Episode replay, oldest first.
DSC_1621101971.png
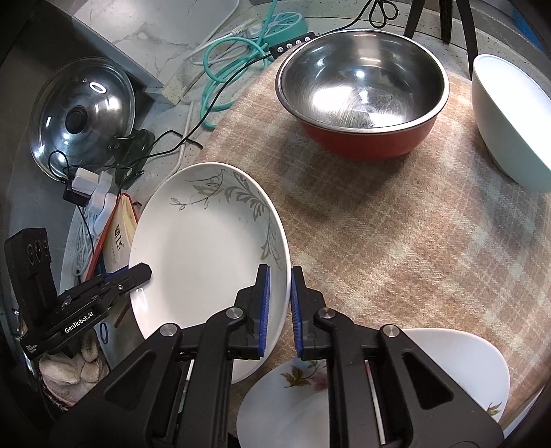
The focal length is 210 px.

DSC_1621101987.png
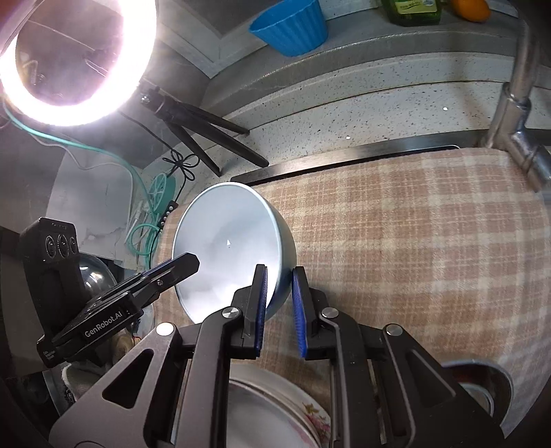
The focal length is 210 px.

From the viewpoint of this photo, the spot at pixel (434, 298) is 5.3 inches away.
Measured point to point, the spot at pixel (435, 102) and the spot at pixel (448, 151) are 4.1 inches apart.
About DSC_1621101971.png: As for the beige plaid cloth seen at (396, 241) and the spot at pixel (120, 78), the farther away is the spot at pixel (120, 78).
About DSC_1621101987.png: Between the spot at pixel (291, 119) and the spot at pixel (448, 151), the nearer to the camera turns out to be the spot at pixel (448, 151).
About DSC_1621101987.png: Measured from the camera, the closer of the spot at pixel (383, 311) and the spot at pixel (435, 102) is the spot at pixel (383, 311).
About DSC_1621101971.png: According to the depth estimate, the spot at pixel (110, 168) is 14.6 inches from the camera.
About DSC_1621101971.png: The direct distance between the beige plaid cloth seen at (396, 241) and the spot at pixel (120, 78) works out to 23.5 inches.
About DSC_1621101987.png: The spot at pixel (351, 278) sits 7.1 inches from the camera.
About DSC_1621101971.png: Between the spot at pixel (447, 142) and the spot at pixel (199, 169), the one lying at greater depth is the spot at pixel (199, 169).
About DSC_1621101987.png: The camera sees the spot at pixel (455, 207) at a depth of 5.6 inches.
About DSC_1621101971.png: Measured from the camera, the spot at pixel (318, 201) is 5.8 inches away.
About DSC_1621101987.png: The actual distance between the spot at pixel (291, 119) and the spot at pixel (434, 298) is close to 12.5 inches.
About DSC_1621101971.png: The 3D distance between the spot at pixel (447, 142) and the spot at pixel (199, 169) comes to 7.9 inches.
